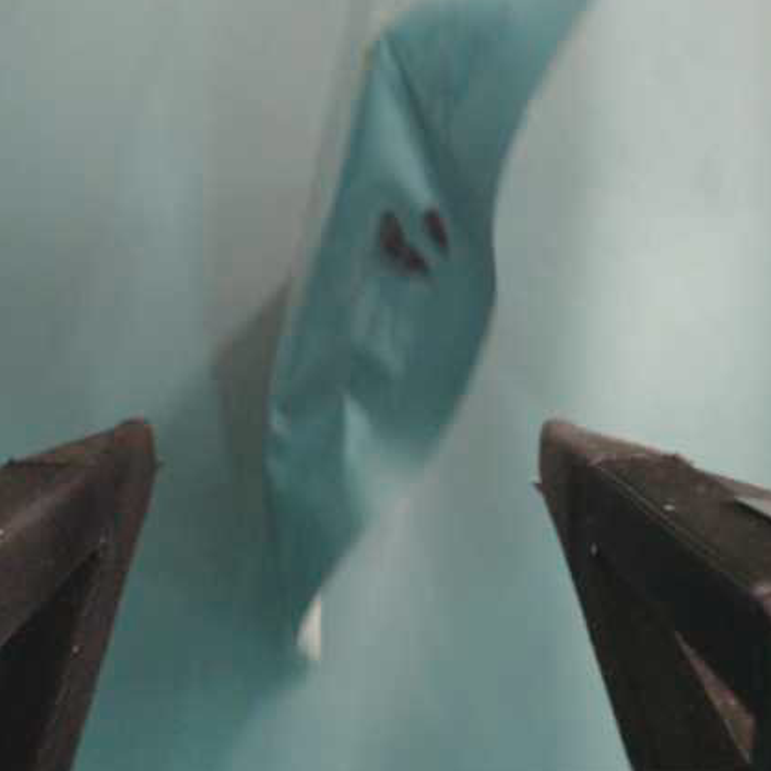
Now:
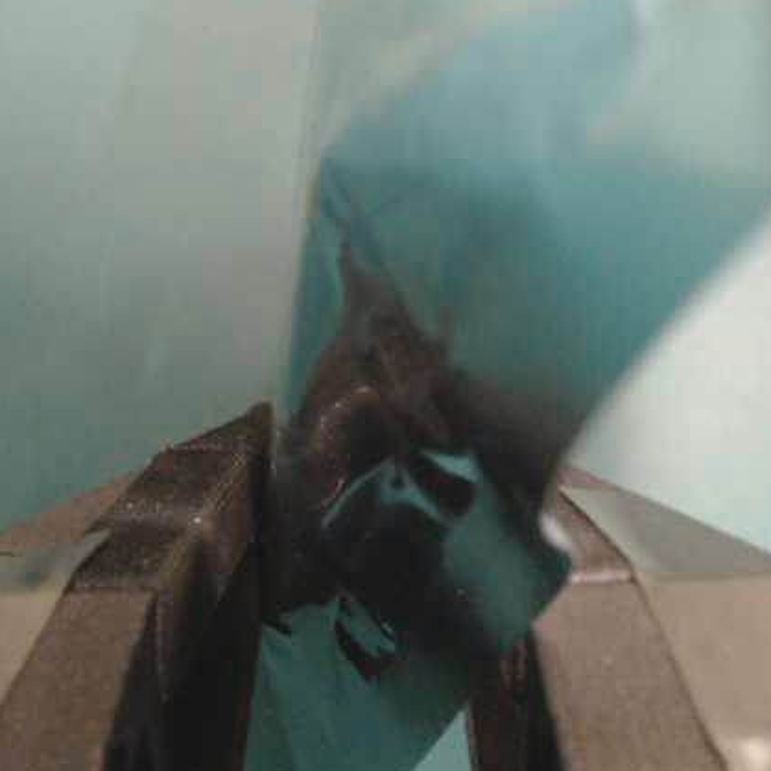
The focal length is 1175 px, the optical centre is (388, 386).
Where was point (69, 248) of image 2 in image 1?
[168, 252]
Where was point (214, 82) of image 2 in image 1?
[277, 140]
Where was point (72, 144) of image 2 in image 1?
[171, 179]
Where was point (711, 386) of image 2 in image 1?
[647, 376]
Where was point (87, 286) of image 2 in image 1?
[181, 280]
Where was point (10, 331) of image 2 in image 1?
[124, 308]
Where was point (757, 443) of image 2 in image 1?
[680, 418]
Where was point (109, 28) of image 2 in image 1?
[199, 98]
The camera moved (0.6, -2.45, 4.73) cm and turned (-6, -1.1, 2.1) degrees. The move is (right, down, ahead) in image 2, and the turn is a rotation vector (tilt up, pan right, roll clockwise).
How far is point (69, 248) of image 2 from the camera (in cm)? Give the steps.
Same point in image 1: (168, 252)
Lens distortion: small
Corrected for the turn = (168, 252) rotated by (6, 1.1, -2.1) degrees = (181, 134)
Shift in y = 134 - 248 = -114 px
Pixels from centre = 134 - 386 = -252 px
Depth = (focal length × move down - pixels from centre × move ahead) / shift = (1175 × (-2.45) - (-252) × 4.73) / (-114) = (-2878.75 - (-1191.96)) / (-114) = -1686.79 / (-114) = 14.8 cm
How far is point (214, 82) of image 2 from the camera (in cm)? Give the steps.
Same point in image 1: (277, 140)
Lens distortion: small
Corrected for the turn = (277, 140) rotated by (6, 1.1, -2.1) degrees = (285, 13)
Shift in x = 285 - 214 = 71 px
Pixels from centre = 285 - 388 = -103 px
Depth = (focal length × move right - pixels from centre × move ahead) / shift = (1175 × 0.6 - (-103) × 4.73) / 71 = (705 - (-487.19)) / 71 = 1192.19 / 71 = 16.8 cm
